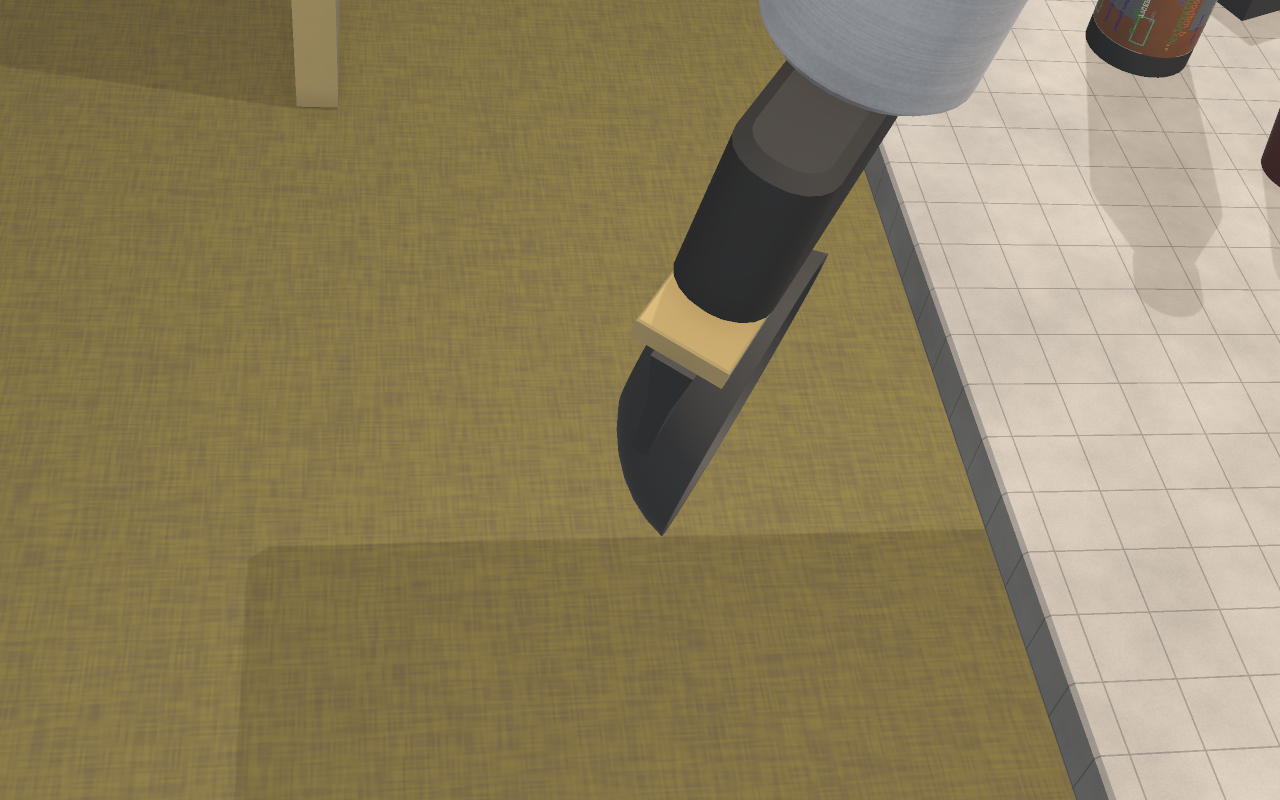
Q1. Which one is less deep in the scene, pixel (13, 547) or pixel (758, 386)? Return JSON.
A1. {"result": "pixel (13, 547)"}

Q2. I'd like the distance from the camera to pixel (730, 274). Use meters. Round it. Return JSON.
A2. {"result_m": 0.3}

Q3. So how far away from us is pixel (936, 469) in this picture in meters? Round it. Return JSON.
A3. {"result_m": 1.9}

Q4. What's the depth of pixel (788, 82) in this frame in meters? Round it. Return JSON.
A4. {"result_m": 0.3}

